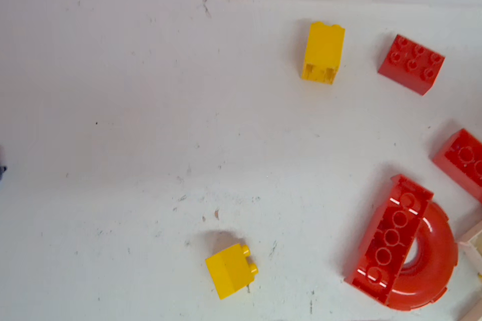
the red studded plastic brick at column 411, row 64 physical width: 2 in.
